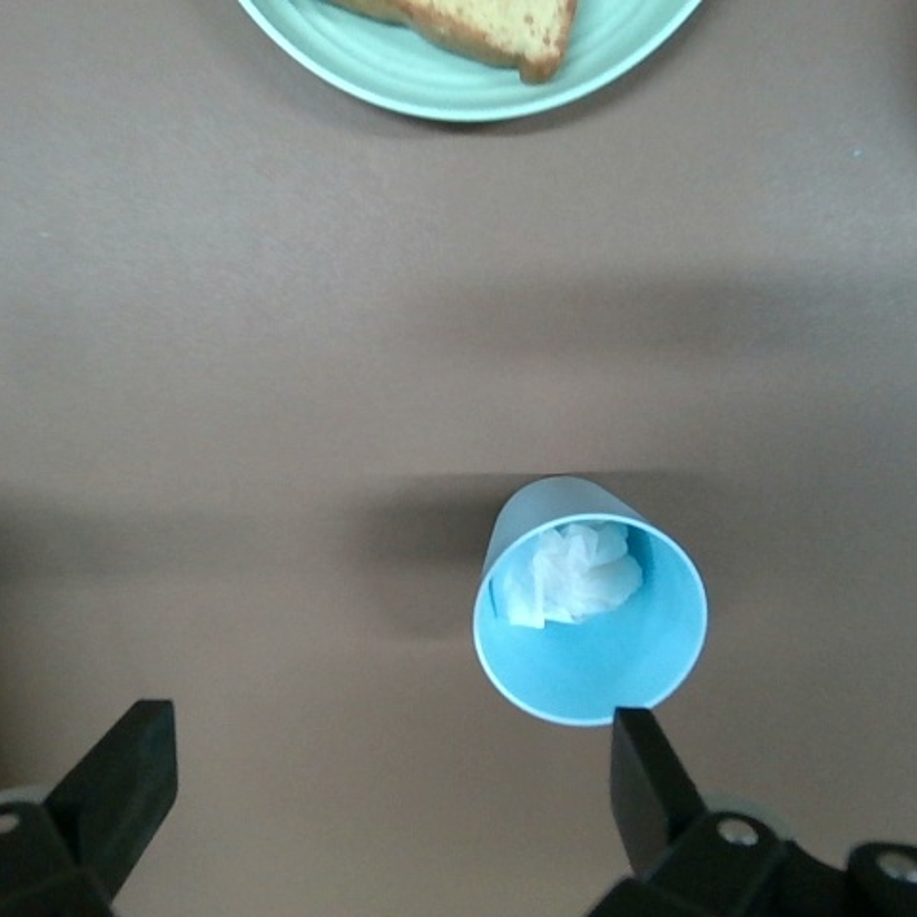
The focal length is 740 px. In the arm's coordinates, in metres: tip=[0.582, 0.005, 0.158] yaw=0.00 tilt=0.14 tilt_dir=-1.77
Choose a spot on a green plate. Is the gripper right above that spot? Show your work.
Green plate: at (453, 77)
Spot straight below the gripper: (427, 527)
Gap right in the picture: about 0.015 m
Gap up in the picture: about 0.175 m
Picture right, in the arm's axes = (cos(yaw), sin(yaw)) = (cos(0.00), sin(0.00)) = (1.000, 0.000)
Picture up, in the arm's axes = (-sin(yaw), cos(yaw)) = (0.000, 1.000)
Move = gap right * picture right + gap up * picture up = 0.015 * (1.000, 0.000) + 0.175 * (0.000, 1.000) = (0.015, 0.175) m
Target = tip + move = (0.582, 0.005) + (0.015, 0.175) = (0.597, 0.180) m
Length of the move = sqrt(0.015^2 + 0.175^2) = 0.176 m
Lined up (within 0.02 m)? 0.176 >= 0.02, so no
